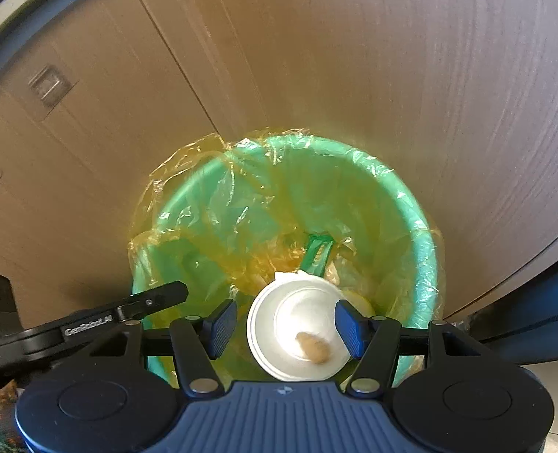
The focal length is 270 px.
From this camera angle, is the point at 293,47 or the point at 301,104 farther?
the point at 301,104

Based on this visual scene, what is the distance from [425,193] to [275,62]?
0.20 meters

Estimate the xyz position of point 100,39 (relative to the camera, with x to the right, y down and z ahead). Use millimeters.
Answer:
(-158, -170, 165)

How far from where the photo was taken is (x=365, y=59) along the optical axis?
0.595 ft

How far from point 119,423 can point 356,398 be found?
0.05 m

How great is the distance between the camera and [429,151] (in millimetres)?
213

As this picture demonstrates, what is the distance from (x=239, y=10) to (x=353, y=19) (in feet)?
0.39

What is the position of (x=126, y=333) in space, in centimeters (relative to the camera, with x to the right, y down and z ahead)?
(-5.0, 3.4, 7.6)

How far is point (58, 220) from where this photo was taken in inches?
9.11

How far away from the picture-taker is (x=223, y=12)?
0.699 ft

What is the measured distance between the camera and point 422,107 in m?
0.18

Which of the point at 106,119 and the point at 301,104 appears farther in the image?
the point at 301,104

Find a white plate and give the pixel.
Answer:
[293,322]

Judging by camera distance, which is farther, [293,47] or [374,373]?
[293,47]

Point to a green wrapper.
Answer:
(315, 256)

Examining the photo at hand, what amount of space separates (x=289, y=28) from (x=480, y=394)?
266 millimetres

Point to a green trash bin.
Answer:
(418,226)

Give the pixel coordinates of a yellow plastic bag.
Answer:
(216, 219)

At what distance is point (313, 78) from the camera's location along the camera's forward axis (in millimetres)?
235

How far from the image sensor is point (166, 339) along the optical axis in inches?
3.27

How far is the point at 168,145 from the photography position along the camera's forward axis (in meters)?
0.30
